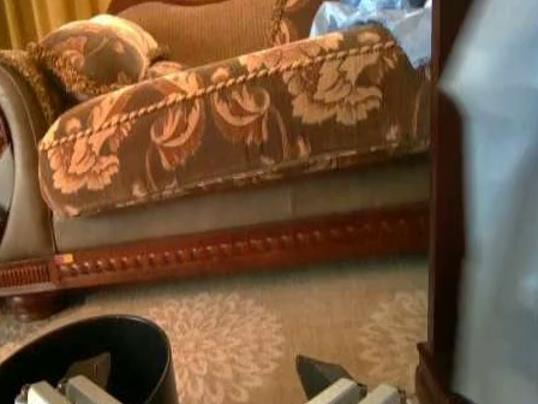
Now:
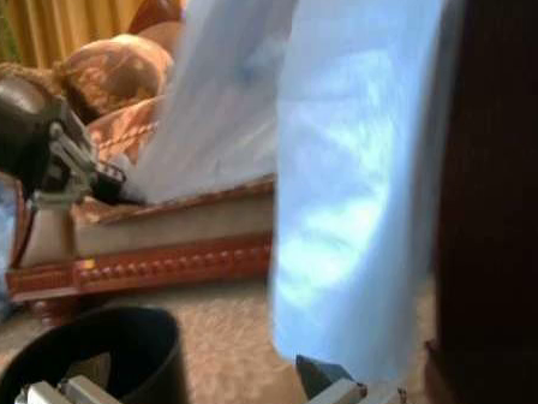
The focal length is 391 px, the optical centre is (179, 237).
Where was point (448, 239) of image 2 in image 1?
[445, 241]
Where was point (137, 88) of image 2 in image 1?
[118, 73]
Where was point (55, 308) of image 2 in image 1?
[33, 303]
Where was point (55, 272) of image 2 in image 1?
[33, 267]
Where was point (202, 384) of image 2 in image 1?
[187, 386]
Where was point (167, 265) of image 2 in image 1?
[150, 259]
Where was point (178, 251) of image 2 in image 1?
[162, 245]
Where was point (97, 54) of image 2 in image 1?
[76, 36]
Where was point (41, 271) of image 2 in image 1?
[17, 266]
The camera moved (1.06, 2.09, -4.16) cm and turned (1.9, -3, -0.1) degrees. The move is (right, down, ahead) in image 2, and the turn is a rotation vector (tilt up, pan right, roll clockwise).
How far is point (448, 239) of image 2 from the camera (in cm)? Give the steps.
Match in image 1: (445, 241)
Lens distortion: small
Without the rotation = (445, 241) rotated by (-1.9, 3, 0.1) degrees = (476, 255)
Disparity in x = 476 − 448 = 28 px
Pixels from centre = 476 − 179 = 297 px
Depth = (focal length × move right − pixels from centre × move ahead) / disparity = (391 × 1.06 − 297 × (-4.16)) / 28 = (414.46 − (-1235.52)) / 28 = 1649.98 / 28 = 58.9 cm
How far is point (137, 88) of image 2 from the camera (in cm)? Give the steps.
Match in image 1: (118, 73)
Lens distortion: small, but non-square pixels can throw off triangulation
Depth ≈ 117.9 cm
